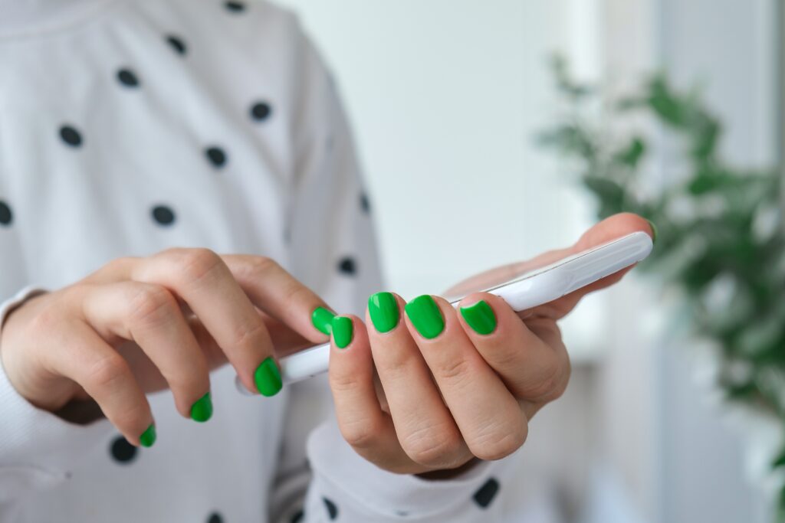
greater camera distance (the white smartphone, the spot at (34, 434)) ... the spot at (34, 434)
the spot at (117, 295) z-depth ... 38 centimetres
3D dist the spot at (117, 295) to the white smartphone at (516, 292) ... 14 centimetres
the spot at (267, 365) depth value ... 40 centimetres
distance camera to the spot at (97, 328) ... 39 centimetres
